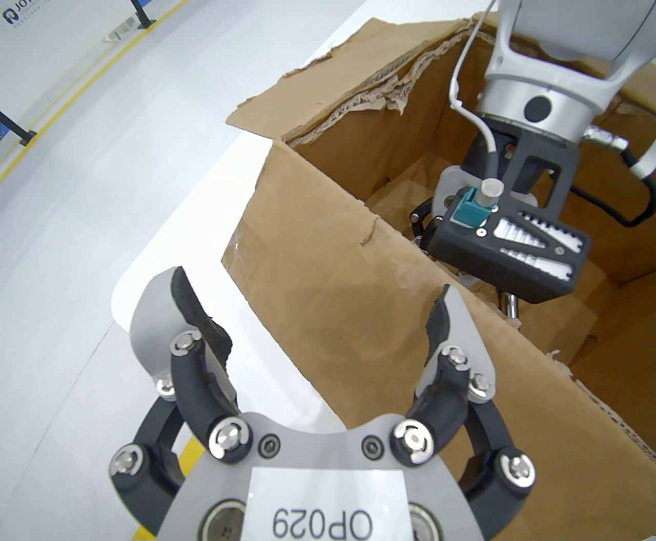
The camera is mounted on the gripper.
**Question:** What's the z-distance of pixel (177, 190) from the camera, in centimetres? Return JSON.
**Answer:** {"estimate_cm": 123.1}

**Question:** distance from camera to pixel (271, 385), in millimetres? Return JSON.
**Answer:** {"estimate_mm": 268}

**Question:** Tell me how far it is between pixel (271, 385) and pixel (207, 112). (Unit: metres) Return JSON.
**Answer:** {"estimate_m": 1.650}

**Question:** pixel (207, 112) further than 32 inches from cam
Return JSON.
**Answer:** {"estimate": true}

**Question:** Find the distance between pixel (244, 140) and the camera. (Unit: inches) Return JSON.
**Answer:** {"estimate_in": 15.9}

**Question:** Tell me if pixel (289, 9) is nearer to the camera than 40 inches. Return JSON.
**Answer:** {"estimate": false}

